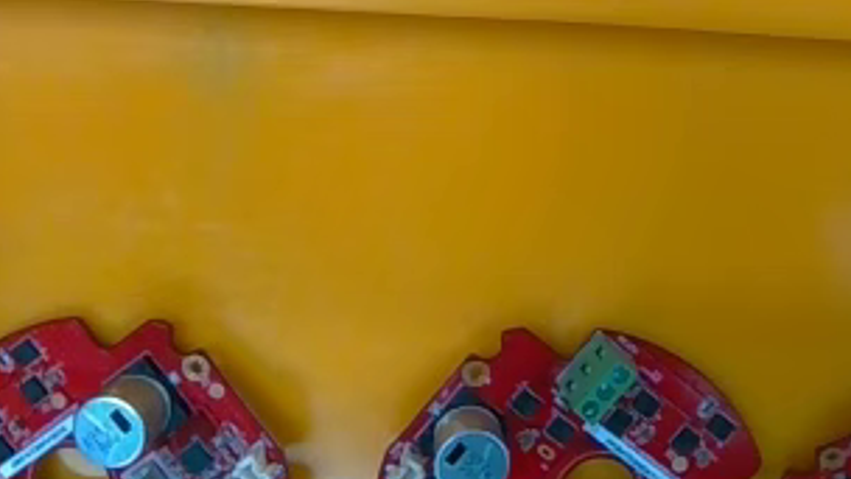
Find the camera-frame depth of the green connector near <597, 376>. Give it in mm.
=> Roughly 249 millimetres from the viewpoint.
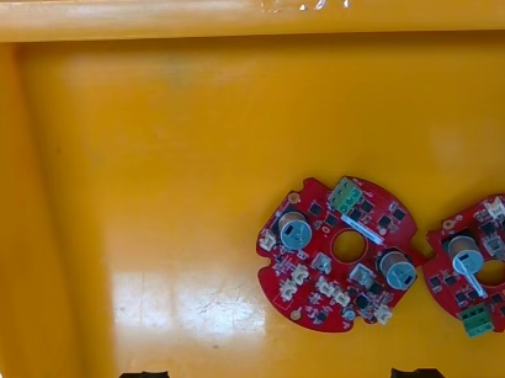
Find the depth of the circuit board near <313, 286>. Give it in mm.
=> Roughly 270 millimetres from the viewpoint.
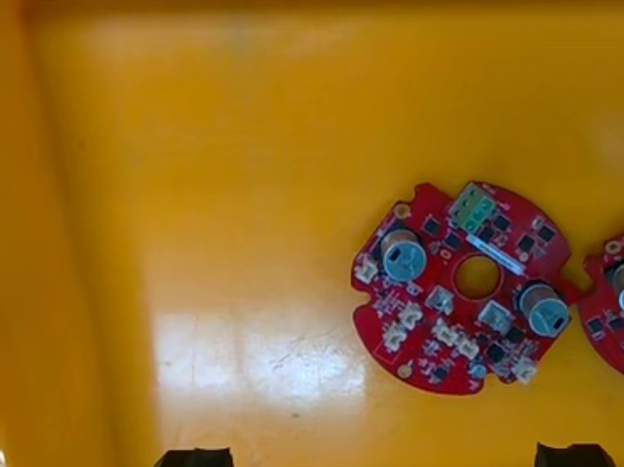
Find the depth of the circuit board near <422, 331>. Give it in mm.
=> Roughly 270 millimetres from the viewpoint.
